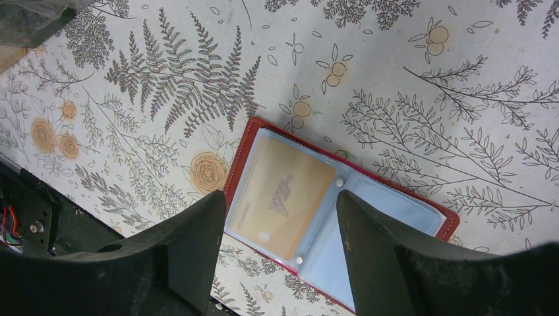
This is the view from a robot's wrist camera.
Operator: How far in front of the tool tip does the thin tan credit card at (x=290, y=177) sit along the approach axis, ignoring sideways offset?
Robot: 42 mm
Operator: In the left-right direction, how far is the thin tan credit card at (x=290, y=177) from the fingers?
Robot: right 7 mm
